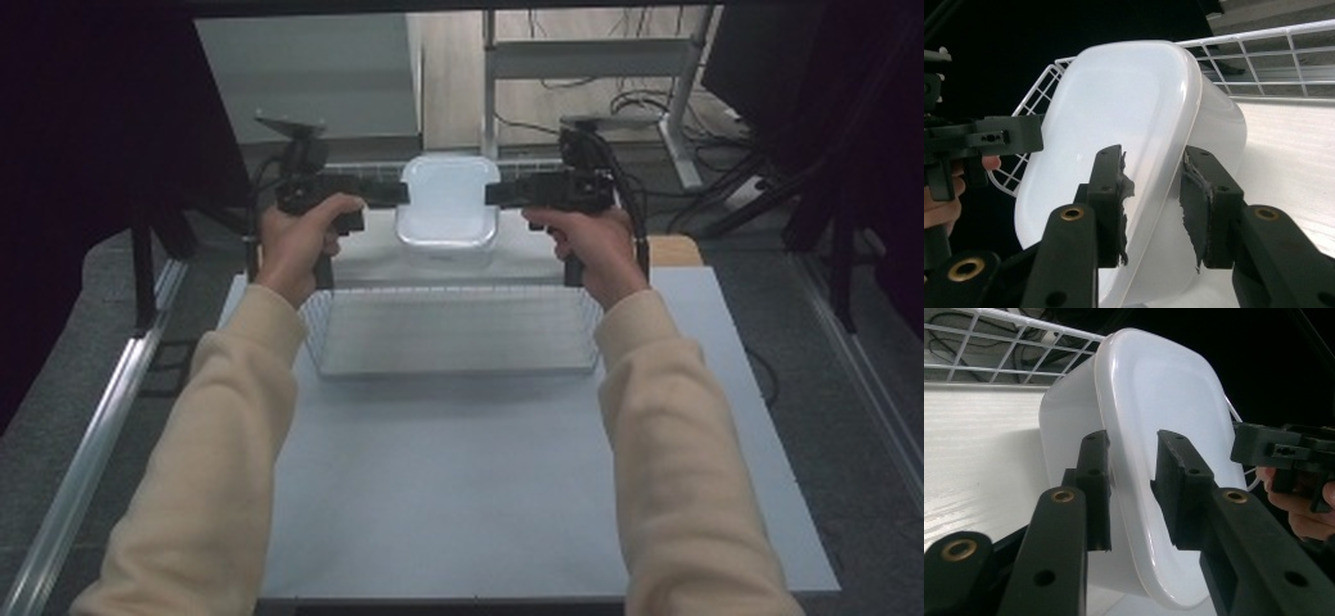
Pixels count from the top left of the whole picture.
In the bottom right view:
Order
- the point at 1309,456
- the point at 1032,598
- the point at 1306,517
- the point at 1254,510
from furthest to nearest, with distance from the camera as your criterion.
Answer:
1. the point at 1306,517
2. the point at 1309,456
3. the point at 1254,510
4. the point at 1032,598

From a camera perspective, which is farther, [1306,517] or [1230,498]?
[1306,517]

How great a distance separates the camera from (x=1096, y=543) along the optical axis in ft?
0.270

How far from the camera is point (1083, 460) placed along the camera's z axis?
0.090 metres

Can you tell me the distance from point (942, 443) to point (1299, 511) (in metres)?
0.350

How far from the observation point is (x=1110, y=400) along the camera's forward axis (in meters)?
0.131

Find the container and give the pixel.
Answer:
(1163, 391)

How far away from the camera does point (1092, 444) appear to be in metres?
0.100

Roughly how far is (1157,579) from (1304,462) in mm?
125

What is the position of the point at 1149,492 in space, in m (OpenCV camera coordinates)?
(0.009, 0.014, 0.131)

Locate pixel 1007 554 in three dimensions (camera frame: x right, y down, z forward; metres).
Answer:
(-0.028, 0.021, 0.062)

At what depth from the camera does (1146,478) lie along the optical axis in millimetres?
131

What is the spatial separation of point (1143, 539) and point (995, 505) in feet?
0.770

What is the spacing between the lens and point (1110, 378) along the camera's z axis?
5.26 inches

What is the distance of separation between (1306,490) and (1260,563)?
211 millimetres

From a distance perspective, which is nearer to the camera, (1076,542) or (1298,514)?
(1076,542)

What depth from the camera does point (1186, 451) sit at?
9.2cm

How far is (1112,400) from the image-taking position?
13.1cm
